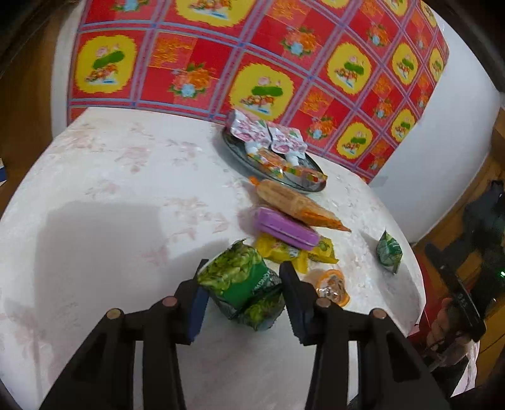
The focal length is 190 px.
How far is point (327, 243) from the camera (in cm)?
17.5
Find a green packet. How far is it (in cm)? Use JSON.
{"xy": [390, 254], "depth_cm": 21.2}
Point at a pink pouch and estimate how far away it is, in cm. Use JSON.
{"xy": [272, 222], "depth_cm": 14.8}
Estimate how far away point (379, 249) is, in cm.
23.1
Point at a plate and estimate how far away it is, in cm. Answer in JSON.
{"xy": [235, 145], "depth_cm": 23.8}
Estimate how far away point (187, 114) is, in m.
0.305
